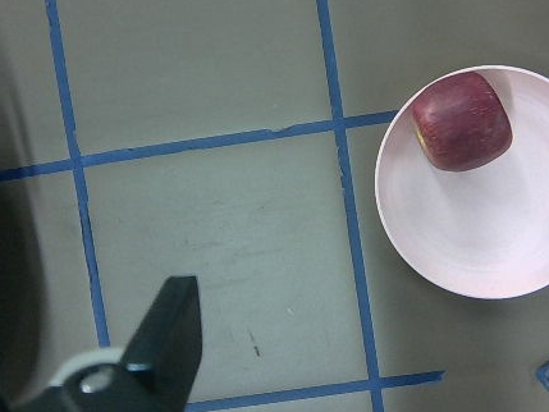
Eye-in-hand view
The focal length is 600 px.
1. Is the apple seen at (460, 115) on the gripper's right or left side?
right
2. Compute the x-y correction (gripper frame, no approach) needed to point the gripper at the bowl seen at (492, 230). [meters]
right by 0.117 meters, down by 0.110 meters
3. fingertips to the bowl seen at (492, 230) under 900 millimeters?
yes
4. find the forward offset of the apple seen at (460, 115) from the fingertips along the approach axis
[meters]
0.297 meters
